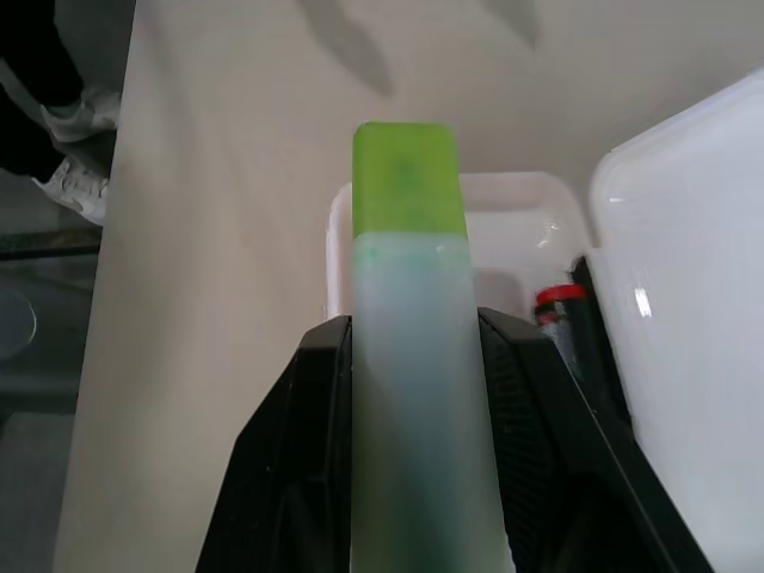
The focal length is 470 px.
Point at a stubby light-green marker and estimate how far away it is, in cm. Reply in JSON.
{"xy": [425, 484], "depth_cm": 7.6}
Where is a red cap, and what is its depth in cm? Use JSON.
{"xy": [561, 291], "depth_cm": 16.6}
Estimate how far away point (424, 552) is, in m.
0.073
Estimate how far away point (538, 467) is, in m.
0.063
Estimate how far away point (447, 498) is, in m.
0.075
